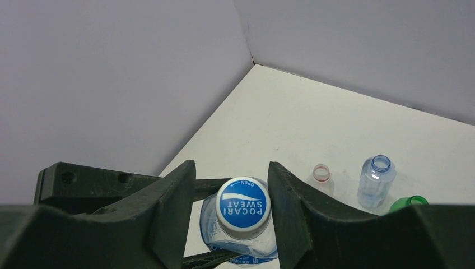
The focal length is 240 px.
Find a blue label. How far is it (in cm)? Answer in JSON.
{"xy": [243, 204], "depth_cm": 12.6}
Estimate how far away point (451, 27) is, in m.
0.462
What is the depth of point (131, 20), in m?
0.564
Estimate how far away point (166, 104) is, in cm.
72.9
